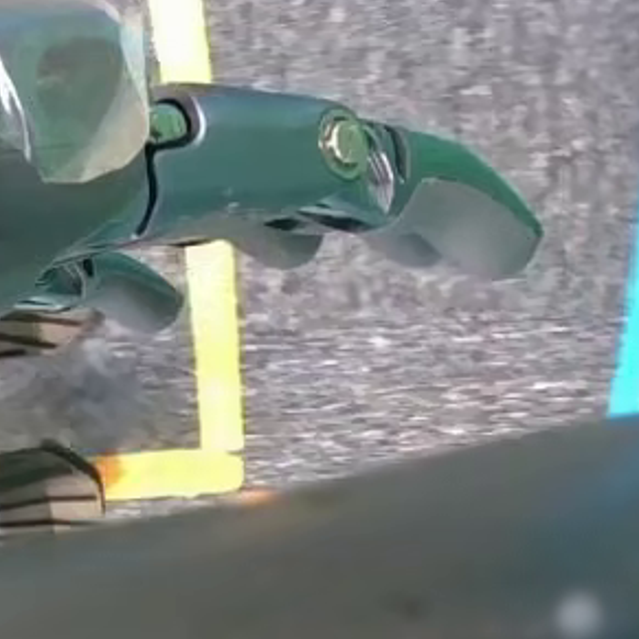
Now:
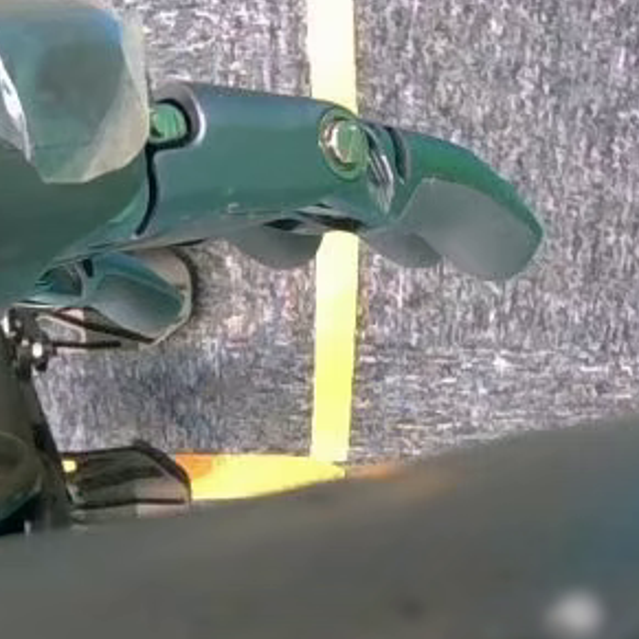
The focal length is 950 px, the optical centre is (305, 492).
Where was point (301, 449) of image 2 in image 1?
[193, 441]
